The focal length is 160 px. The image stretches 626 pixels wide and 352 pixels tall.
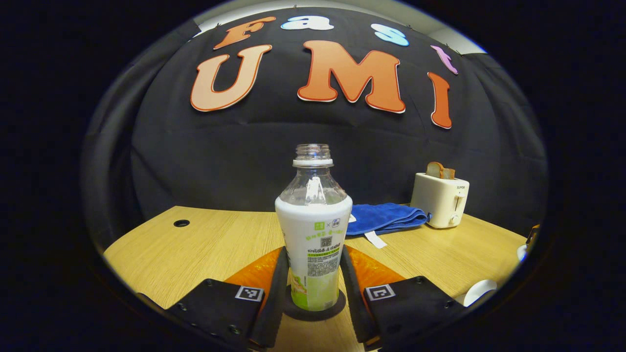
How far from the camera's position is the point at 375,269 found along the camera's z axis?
0.283ft

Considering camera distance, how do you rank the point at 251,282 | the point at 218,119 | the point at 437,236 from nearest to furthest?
the point at 251,282, the point at 437,236, the point at 218,119

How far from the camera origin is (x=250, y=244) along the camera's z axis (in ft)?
0.943

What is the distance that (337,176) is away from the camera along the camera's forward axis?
17.66 inches

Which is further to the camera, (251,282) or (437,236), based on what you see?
(437,236)

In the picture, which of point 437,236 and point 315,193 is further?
point 437,236

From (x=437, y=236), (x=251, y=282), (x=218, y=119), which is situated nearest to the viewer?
(x=251, y=282)

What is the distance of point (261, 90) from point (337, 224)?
432 millimetres

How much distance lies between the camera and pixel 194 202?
417 mm

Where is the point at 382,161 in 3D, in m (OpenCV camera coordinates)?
(0.219, -0.062, 0.454)

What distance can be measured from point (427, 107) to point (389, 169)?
0.342m

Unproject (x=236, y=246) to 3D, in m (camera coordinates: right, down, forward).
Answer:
(-0.158, 0.160, 0.270)

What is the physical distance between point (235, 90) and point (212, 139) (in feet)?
0.575

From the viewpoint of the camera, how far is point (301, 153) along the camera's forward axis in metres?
0.101

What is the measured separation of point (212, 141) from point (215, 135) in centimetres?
2.2

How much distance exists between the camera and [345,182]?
0.458 meters

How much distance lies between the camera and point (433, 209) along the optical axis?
343 millimetres

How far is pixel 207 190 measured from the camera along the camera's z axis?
411mm

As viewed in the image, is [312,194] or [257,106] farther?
[257,106]

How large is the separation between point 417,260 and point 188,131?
0.698 m

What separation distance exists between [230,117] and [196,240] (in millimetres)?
370

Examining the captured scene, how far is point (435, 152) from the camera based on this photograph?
1.519 ft

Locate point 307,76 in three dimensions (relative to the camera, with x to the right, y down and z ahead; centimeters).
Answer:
(-1.4, -32.9, 35.1)
